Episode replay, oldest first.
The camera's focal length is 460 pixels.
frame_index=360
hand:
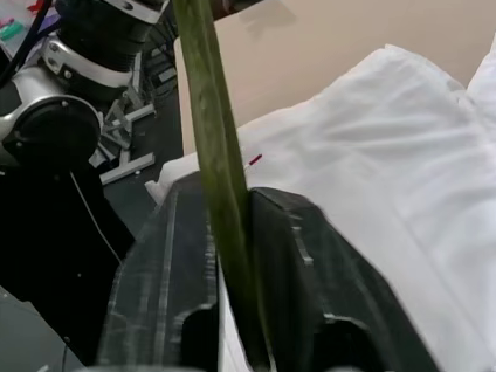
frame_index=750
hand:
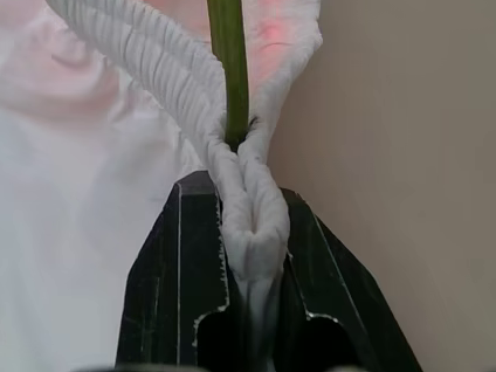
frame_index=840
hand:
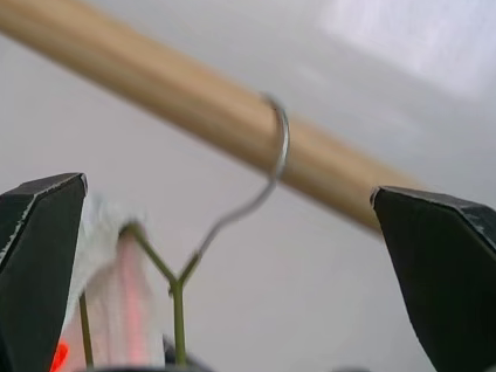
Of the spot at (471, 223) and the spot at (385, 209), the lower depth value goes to the spot at (471, 223).
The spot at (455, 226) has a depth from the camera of 0.081 m.
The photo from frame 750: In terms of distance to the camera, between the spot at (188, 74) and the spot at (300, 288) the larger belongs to the spot at (188, 74).
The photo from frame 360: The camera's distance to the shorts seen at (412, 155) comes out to 0.326 m.
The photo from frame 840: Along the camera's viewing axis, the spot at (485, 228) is 0.077 m out.
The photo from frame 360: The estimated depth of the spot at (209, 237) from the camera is 0.070 m.
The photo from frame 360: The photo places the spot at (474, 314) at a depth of 0.234 m.
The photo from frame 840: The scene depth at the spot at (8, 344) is 0.060 m.
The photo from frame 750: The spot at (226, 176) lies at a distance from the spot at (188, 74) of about 0.024 m.
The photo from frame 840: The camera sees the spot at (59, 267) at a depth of 0.082 m.
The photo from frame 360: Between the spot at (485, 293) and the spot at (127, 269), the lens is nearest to the spot at (127, 269).
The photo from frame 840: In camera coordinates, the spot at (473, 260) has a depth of 0.077 m.
